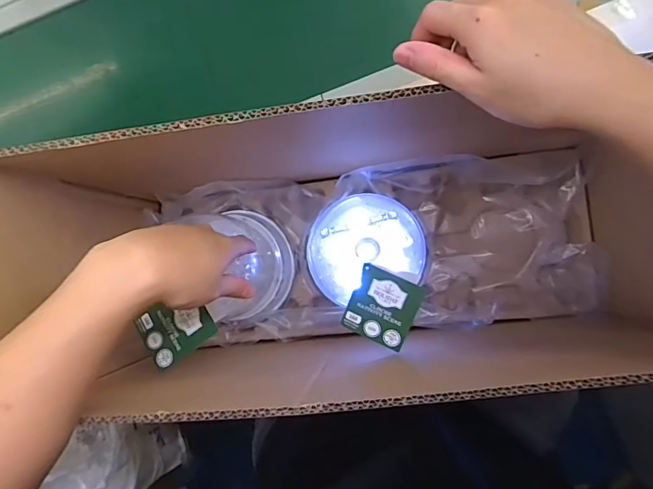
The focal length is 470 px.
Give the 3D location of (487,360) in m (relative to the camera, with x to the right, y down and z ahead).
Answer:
(0.147, 0.106, 0.429)

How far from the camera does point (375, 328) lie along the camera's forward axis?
460 millimetres

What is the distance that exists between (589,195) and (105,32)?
0.762 metres

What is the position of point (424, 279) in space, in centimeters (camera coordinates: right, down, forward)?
(12.5, 4.4, 60.1)

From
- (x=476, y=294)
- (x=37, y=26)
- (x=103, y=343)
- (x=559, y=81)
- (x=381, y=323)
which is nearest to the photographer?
(x=559, y=81)

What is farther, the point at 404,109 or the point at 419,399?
the point at 404,109

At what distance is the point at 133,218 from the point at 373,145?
36.1cm

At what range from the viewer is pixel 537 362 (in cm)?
39.5

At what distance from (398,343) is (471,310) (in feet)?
0.545

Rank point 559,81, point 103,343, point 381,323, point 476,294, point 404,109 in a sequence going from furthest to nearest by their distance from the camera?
1. point 404,109
2. point 476,294
3. point 381,323
4. point 103,343
5. point 559,81

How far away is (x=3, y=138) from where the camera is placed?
0.703m

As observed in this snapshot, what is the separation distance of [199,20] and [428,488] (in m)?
0.752

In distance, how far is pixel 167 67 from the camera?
77.5cm

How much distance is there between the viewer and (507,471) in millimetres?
561

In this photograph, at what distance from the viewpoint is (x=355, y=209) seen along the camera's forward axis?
58.7cm

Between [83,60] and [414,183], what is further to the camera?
[83,60]

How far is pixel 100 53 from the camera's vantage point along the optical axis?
786 mm

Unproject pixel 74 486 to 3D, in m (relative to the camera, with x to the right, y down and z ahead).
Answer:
(-0.289, 0.278, 0.541)

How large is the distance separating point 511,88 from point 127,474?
58.6 centimetres

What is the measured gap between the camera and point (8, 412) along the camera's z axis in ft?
0.929

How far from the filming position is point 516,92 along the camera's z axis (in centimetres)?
27.5

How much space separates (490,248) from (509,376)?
0.824 feet

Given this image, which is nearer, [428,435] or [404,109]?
[428,435]
